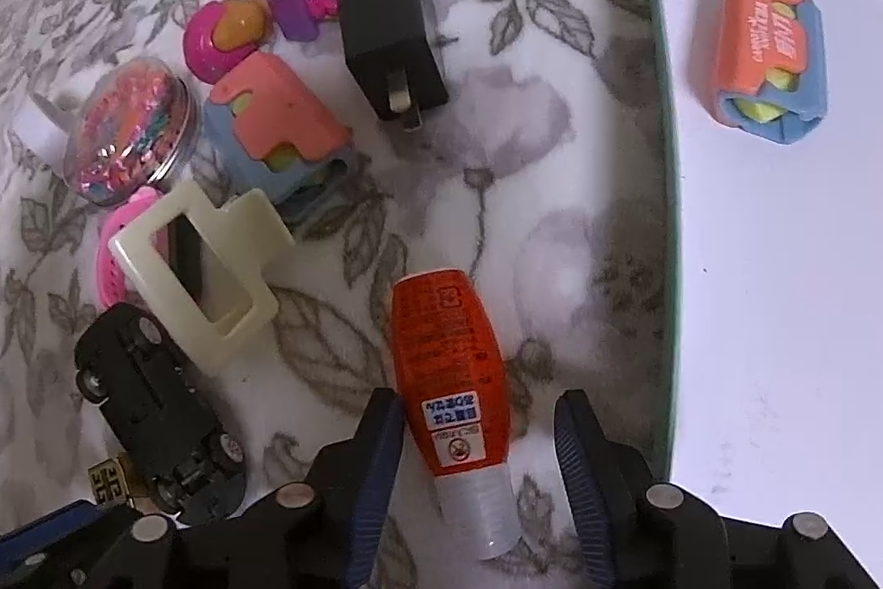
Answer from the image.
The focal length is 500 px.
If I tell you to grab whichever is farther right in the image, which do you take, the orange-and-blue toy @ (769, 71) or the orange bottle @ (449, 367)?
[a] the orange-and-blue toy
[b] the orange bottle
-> a
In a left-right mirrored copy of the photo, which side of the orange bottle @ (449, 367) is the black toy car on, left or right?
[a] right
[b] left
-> a
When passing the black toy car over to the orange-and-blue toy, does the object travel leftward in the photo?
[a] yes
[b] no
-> b
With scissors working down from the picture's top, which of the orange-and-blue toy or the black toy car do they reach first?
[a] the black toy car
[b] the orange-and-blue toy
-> b
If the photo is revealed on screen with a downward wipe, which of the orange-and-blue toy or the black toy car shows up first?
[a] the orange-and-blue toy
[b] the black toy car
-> a
